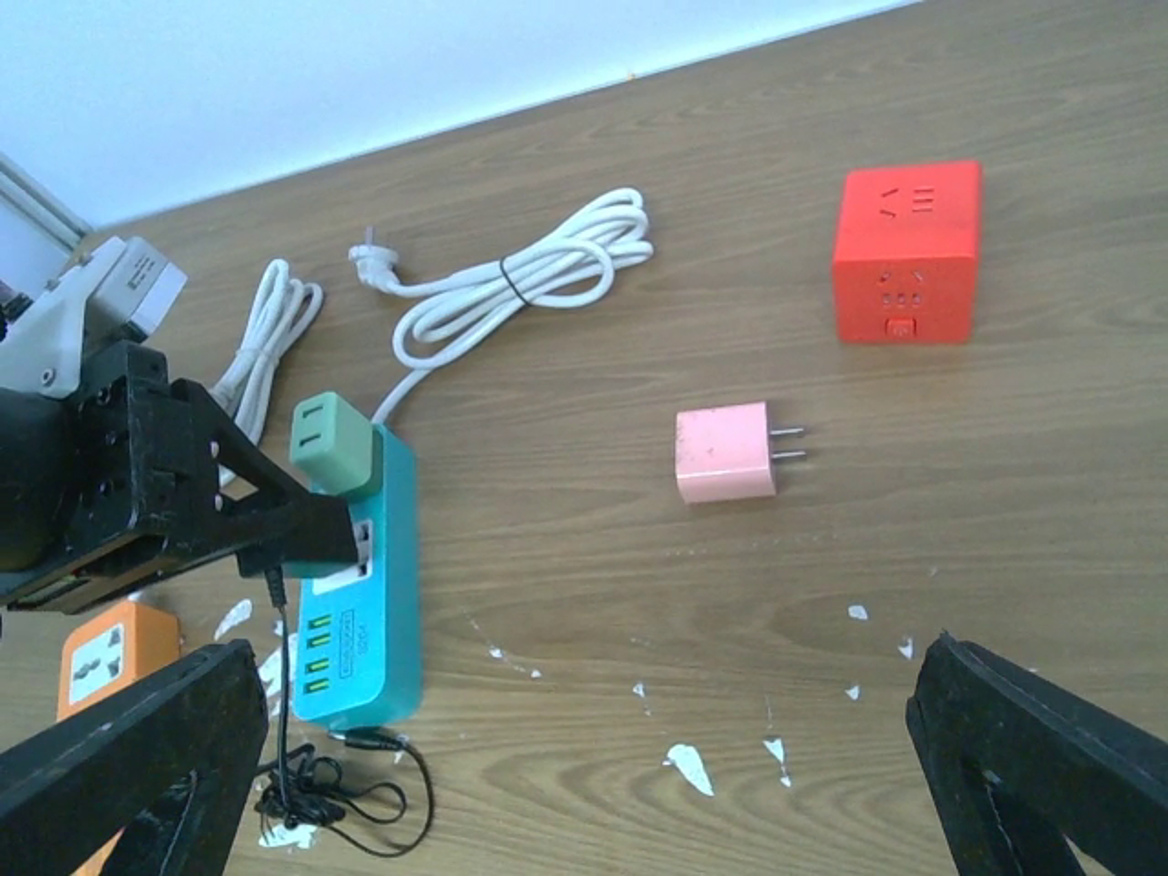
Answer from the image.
In this photo, the way the red cube at 909,219 must go, left or right, to reach the teal power strip at 358,656 is left.
Moving the red cube at 909,219 over to the plug at 723,457 requires a horizontal shift in the frame to the left.
Along the image's vertical axis, the teal power strip at 358,656 is displaced from the red cube at 909,219 in this direction: down.
Vertical direction in the photo, the plug at 723,457 to the red cube at 909,219: up.
